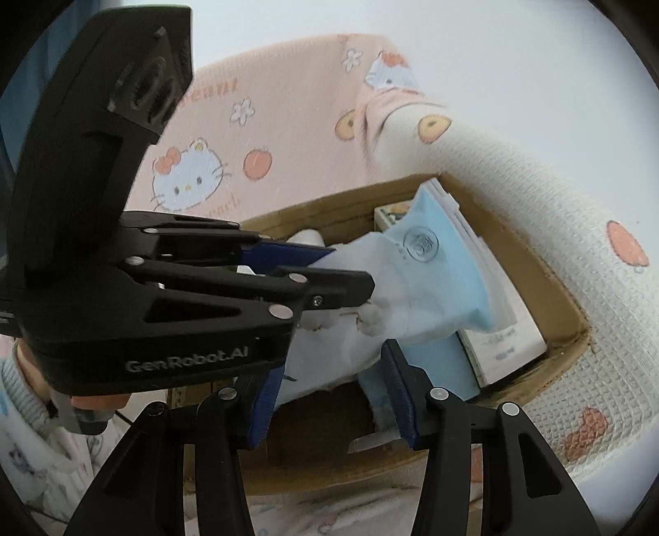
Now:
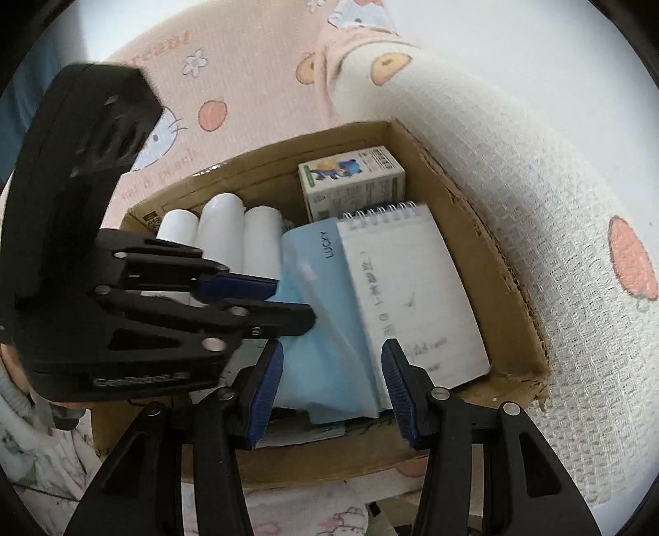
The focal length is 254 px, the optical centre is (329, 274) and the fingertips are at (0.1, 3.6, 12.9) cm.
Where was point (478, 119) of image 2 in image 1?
[515, 169]
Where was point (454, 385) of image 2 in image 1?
[521, 365]
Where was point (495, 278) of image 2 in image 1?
[541, 278]
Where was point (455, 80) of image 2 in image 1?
[494, 141]
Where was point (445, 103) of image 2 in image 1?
[488, 159]
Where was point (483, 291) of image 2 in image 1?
[533, 290]
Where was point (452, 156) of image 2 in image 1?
[499, 199]
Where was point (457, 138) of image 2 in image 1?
[501, 184]
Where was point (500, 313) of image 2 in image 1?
[547, 303]
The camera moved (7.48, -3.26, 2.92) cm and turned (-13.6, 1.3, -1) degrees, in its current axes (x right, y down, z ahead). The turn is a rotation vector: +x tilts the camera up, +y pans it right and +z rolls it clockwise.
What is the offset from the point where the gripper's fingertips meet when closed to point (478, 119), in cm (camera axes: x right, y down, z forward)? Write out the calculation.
Same point in image 1: (515, 169)
Lens distortion: too large to triangulate
Depth by eye ~ 12.3 cm
Right of the camera ~ 9.9 cm
Down from the camera ~ -10.3 cm
Offset = (right, down, depth) - fingertips = (9.9, -10.3, 12.3) - (0.1, 3.6, 12.9) = (9.8, -13.9, -0.6) cm
Between the fingers? no
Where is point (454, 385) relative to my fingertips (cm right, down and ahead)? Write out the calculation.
Same point in image 1: (521, 365)
Lens distortion: too large to triangulate
Depth by eye ~ 13.1 cm
Right of the camera ~ 7.6 cm
Down from the camera ~ 6.8 cm
Offset = (right, down, depth) - fingertips = (7.6, 6.8, 13.1) - (0.1, 3.6, 12.9) = (7.5, 3.2, 0.2) cm
Between the fingers? no
